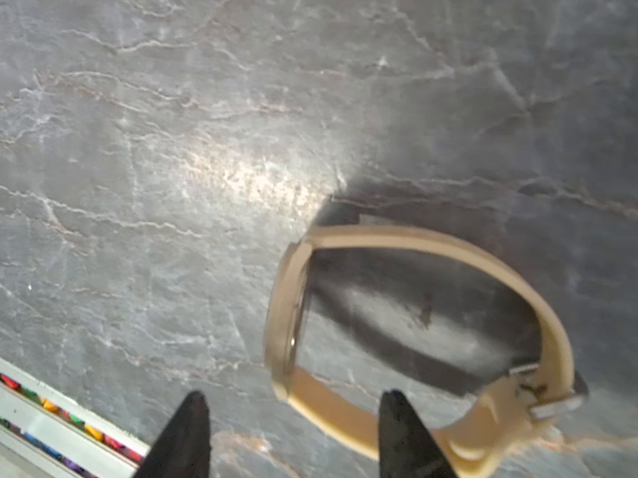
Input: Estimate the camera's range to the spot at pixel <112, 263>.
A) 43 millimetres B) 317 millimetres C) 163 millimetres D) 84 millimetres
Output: C)
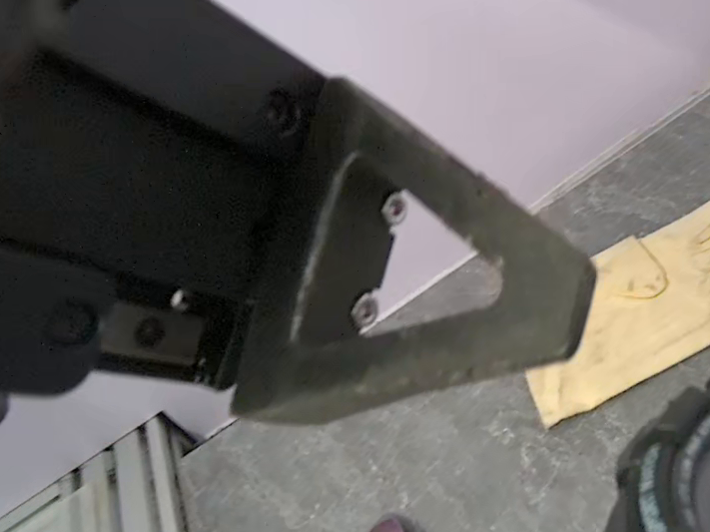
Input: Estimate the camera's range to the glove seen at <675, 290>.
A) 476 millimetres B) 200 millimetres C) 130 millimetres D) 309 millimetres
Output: A)
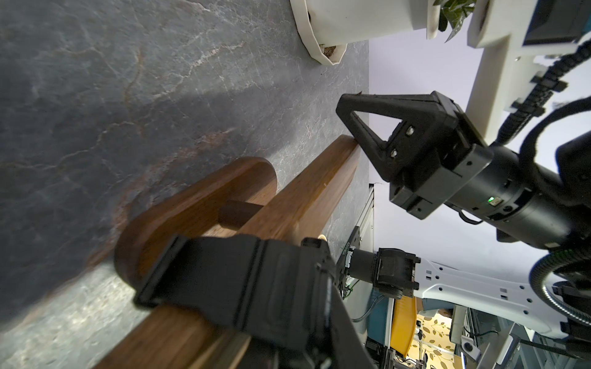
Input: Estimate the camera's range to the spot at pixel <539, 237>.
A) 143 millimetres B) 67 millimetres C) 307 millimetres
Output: A)
